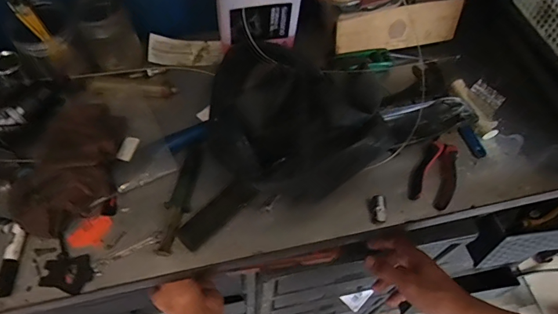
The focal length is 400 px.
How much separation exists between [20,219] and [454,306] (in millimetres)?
551

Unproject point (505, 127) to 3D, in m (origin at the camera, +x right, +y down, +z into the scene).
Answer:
(0.347, -0.045, 0.629)

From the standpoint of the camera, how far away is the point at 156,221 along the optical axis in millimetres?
539

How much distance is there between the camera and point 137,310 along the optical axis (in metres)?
0.72

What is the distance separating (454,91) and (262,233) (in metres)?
0.39

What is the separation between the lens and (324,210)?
56.9 cm

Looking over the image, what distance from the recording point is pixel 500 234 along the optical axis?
0.70 m

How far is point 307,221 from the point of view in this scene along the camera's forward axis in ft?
1.86

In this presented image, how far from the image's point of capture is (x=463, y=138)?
610mm

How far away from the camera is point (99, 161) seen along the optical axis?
1.751 feet

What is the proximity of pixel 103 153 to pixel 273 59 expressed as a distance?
278 mm

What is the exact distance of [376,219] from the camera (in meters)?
0.55

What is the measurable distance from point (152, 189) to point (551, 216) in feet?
2.41

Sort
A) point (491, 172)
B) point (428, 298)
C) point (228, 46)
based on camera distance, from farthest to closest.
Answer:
point (228, 46), point (491, 172), point (428, 298)

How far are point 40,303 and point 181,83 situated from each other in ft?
1.19

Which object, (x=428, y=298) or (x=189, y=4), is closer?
(x=428, y=298)

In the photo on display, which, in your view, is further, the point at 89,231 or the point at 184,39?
the point at 184,39

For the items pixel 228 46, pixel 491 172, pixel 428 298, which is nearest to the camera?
pixel 428 298

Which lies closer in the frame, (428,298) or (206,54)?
(428,298)

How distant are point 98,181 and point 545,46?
69.0 centimetres

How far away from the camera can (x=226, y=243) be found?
54.5 centimetres

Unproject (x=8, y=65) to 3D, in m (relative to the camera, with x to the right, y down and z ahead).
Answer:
(-0.391, -0.132, 0.573)

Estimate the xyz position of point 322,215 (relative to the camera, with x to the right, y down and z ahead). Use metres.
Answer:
(0.060, 0.082, 0.568)
